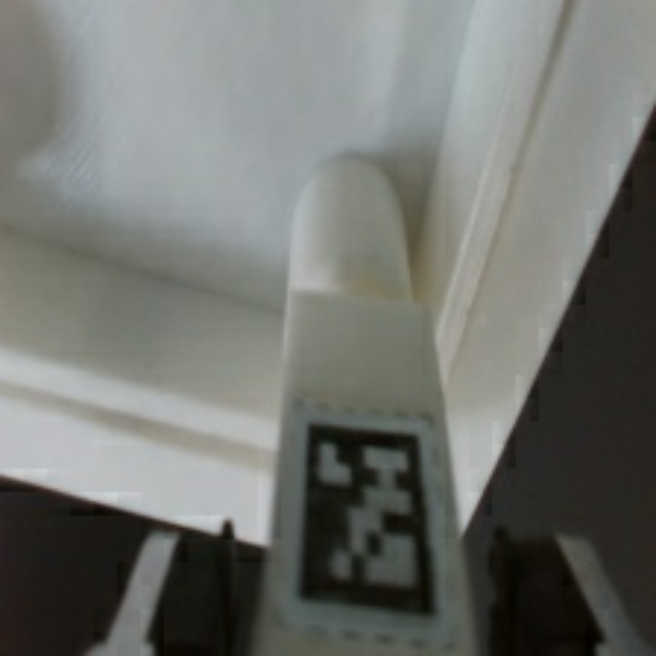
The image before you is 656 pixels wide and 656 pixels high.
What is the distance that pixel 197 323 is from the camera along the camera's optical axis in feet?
0.44

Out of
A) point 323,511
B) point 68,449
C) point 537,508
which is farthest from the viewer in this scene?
point 537,508

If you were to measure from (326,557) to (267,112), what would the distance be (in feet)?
0.23

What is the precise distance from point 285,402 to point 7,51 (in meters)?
0.09

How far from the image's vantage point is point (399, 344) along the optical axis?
0.10m

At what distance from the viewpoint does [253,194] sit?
0.418 ft

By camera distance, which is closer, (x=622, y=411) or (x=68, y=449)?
(x=68, y=449)

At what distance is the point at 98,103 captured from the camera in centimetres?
11.8

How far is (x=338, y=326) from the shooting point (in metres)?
0.10

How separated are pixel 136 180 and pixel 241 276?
0.105ft

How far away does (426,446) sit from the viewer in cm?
8.5

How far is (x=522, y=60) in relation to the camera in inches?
3.42

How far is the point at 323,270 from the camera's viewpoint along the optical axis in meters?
0.11

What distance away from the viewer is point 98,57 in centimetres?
11.3

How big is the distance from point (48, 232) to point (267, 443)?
71 mm

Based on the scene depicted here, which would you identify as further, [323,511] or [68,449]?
[68,449]

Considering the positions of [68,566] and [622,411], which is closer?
[622,411]

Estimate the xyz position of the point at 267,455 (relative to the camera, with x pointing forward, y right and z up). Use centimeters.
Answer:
(13.0, -1.8, -2.1)

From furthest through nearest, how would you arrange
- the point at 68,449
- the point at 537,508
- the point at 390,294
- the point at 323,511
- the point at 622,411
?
1. the point at 537,508
2. the point at 622,411
3. the point at 68,449
4. the point at 390,294
5. the point at 323,511

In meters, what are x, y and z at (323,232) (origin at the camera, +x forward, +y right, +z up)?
(0.113, -0.002, 0.012)

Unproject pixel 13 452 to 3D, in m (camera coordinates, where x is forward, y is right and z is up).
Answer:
(0.130, -0.090, -0.021)

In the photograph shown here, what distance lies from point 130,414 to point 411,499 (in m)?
0.08

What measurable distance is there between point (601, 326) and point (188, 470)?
130 mm
